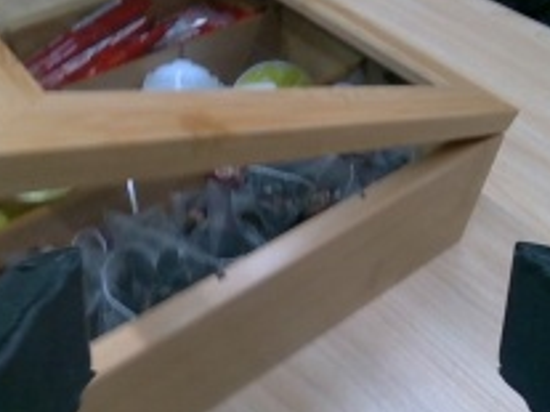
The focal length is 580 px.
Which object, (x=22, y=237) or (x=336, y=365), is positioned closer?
(x=22, y=237)

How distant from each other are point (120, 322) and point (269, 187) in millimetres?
80

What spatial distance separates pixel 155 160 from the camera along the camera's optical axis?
144 mm

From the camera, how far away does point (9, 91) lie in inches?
5.39

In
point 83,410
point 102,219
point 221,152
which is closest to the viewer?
point 221,152

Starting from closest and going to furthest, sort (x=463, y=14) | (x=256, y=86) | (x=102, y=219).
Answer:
(x=102, y=219) < (x=256, y=86) < (x=463, y=14)

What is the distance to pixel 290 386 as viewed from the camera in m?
0.255

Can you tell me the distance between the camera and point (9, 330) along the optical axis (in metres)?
0.065

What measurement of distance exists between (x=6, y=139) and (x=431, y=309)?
8.84 inches

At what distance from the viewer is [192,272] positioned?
8.66 inches

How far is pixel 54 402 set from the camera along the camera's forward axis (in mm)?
75

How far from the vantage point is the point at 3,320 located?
6.8cm

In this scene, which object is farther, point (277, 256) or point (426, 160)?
point (426, 160)

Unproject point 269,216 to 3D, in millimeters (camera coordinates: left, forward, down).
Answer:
(3, 241, 5)

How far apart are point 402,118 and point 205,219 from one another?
87 millimetres

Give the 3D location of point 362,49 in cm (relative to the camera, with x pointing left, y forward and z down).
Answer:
(-4.4, 29.8, -7.9)

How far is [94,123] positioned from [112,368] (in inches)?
3.25

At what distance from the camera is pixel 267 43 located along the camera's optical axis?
1.129 feet

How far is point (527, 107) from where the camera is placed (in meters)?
0.407

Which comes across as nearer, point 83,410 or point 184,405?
point 83,410

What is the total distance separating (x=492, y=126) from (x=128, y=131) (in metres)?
0.174

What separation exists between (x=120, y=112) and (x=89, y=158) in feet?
0.068

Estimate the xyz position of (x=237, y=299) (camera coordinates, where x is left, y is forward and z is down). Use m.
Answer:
(0.013, 0.202, 0.033)
